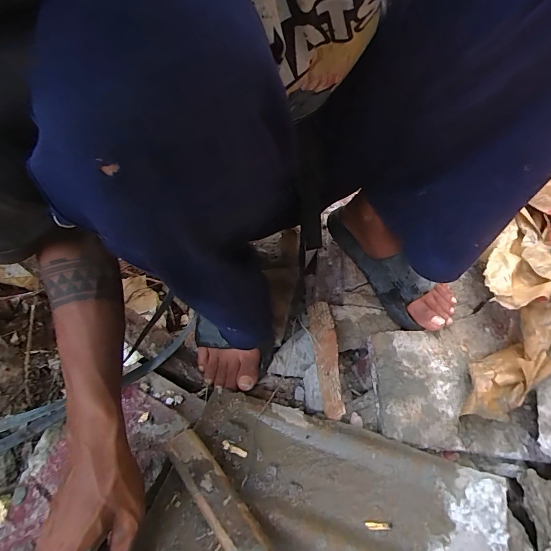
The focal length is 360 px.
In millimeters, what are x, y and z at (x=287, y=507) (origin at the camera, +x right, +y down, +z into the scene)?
(12, 243, 376)

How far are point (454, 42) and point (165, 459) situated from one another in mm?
503

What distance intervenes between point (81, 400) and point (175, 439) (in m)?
0.118

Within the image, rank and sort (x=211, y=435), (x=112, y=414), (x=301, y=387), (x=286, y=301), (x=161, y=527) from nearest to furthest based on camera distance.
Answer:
1. (x=112, y=414)
2. (x=161, y=527)
3. (x=211, y=435)
4. (x=301, y=387)
5. (x=286, y=301)

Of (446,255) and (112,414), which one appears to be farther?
(446,255)

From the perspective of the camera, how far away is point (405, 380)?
0.464 metres

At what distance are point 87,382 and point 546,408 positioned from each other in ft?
1.666

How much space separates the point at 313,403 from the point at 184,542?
8.55 inches

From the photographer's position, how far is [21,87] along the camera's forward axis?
0.208 m

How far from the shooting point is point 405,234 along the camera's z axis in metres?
0.451

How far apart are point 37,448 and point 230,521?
300 mm

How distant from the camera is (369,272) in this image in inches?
22.14

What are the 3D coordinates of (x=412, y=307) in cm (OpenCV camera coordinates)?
(20.1, 4.8, 52.7)

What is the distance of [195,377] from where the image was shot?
528 millimetres

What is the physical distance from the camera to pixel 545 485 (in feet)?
1.286

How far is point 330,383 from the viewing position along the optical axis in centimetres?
46.6

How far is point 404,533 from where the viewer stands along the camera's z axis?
348 millimetres

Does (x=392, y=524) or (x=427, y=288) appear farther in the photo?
(x=427, y=288)

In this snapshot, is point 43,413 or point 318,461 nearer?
point 318,461

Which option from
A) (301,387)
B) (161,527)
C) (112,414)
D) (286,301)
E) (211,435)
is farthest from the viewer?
(286,301)

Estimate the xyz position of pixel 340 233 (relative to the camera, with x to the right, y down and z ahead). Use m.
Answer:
(0.109, -0.070, 0.599)

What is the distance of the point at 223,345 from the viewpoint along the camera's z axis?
0.506 meters

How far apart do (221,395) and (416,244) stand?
31.6 centimetres
